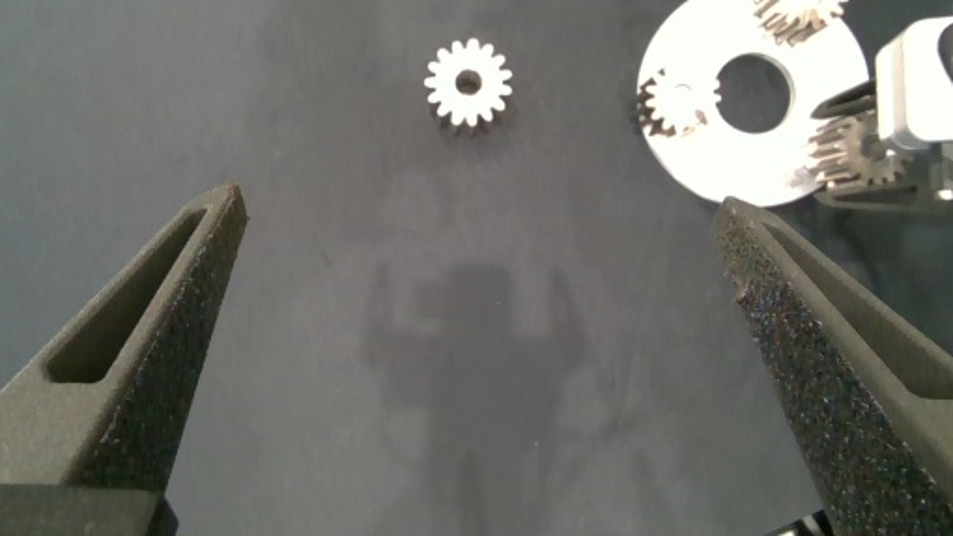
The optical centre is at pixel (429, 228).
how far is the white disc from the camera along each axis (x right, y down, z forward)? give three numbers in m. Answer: (0.187, -0.040, 0.373)
